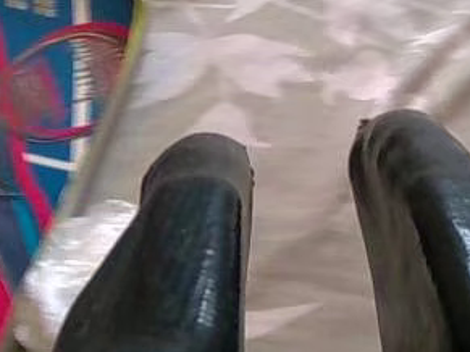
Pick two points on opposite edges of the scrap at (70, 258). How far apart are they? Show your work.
Physical size ≈ 5.6 cm
Endpoints: (20, 340), (107, 200)
Size in the image = √((107 − 20)² + (340 − 200)²) = 165 px
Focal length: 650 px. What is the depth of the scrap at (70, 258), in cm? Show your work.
Distance from the camera = focal length × physical size / size in the image = 650 × 5.6 / 165 = 22.1 cm
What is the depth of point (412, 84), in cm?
28.5
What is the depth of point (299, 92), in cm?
27.4
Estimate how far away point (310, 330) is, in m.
0.235
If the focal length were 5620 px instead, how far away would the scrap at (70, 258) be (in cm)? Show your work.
Distance from the camera = focal length × physical size / size in the image = 5620 × 5.6 / 165 = 190.7 cm
